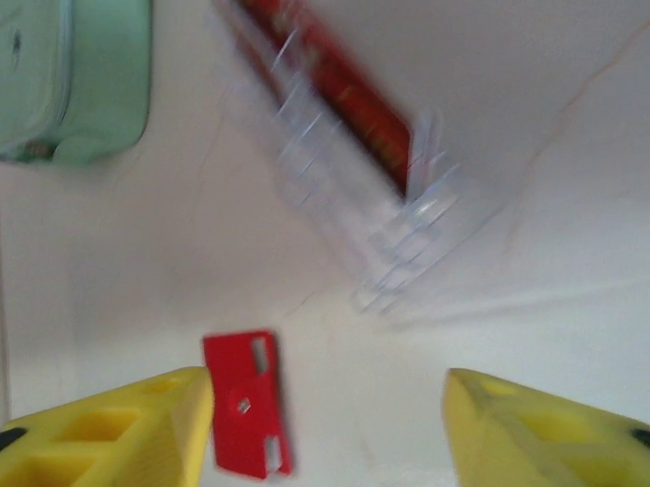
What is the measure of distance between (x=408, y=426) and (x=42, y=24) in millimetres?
468

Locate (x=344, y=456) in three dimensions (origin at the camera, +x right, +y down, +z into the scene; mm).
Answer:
(15, 143, 267)

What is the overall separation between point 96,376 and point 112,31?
14.99 inches

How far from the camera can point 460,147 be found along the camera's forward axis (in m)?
0.227

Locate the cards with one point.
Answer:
[350,96]

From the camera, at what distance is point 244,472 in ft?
1.010

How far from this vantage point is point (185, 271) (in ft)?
1.231

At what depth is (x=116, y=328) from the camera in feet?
1.467

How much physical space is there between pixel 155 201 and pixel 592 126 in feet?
1.217

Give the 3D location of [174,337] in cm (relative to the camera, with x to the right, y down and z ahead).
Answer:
(-14.3, 9.0, 38.2)

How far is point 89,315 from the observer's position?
19.12 inches

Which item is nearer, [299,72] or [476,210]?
[299,72]

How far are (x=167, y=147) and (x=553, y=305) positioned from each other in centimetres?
35.9

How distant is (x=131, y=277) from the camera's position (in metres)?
0.431

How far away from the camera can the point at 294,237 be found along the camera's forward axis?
0.298 meters

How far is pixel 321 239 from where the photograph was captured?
283mm

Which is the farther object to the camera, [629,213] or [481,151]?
[481,151]

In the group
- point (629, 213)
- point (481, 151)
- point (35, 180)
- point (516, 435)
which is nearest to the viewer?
point (516, 435)
